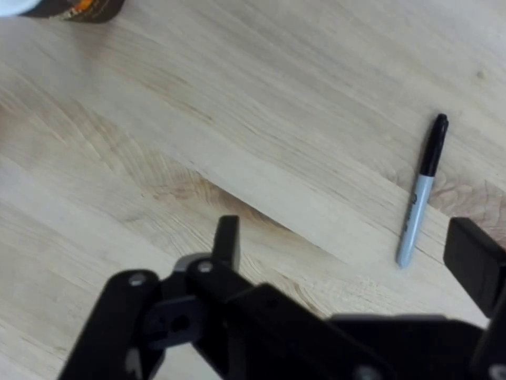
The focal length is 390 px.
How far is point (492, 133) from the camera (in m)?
0.316
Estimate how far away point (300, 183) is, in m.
0.344
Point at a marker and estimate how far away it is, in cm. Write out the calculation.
Pixel: (439, 130)
Edges: (401, 267), (443, 114)
Apparent size = sqrt((443 - 401)^2 + (267 - 114)^2) = 159 px
Physical size ≈ 13.6 cm
Distance = focal length * physical size / apparent size = 390 * 13.6 / 159 = 33.4 cm
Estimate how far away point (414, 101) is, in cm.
31.7
